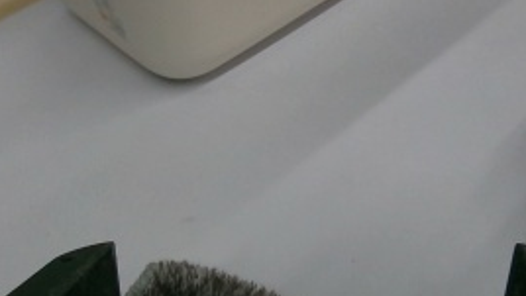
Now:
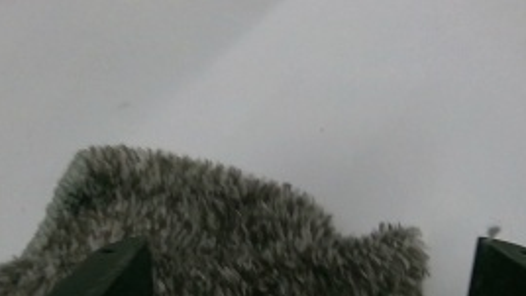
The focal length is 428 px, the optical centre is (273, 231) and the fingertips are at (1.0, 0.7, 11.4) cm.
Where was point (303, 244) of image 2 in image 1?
out of view
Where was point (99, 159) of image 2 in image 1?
[164, 272]
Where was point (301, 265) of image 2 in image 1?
out of view
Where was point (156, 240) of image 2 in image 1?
out of view
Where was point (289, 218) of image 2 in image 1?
out of view
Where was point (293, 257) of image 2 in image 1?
out of view
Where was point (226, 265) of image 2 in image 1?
out of view
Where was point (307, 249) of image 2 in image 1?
out of view
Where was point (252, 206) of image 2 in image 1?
out of view
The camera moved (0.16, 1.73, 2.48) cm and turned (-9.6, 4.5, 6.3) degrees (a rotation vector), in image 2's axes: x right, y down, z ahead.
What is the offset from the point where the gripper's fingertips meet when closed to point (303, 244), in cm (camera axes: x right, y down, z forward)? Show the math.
Match in image 1: out of view, so can't triangulate
Estimated depth ≈ 12.4 cm
Right of the camera = (x - centre x) × depth / focal length = (303 - 273) × 12.4 / 428 = 0.9 cm
Down from the camera = (y - centre y) × depth / focal length = (244 - 231) × 12.4 / 428 = 0.4 cm
Offset = (right, down, depth) - fingertips = (0.9, 0.4, 12.4) - (1.0, 0.7, 11.4) = (-0.1, -0.3, 1.0) cm
Between the fingers? maybe
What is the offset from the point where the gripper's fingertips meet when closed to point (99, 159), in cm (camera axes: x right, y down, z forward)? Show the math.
Match in image 1: (164, 272)
Lens distortion: small
Without the rotation = (164, 272) rotated by (9.6, -4.5, -6.3) degrees = (129, 214)
Disparity in y = 214 - 159 = 55 px
Pixels from centre = 214 - 231 = -17 px
Depth = (focal length × move down - pixels from centre × move ahead) / disparity = (428 × 1.73 - (-17) × 2.48) / 55 = (740.44 - (-42.16)) / 55 = 782.6 / 55 = 14.2 cm
Right of the camera = (x - centre x) × depth / focal length = (99 - 273) × 14.2 / 428 = -5.8 cm
Down from the camera = (y - centre y) × depth / focal length = (159 - 231) × 14.2 / 428 = -2.4 cm
Offset = (right, down, depth) - fingertips = (-5.8, -2.4, 14.2) - (1.0, 0.7, 11.4) = (-6.8, -3.1, 2.8) cm
Between the fingers? no
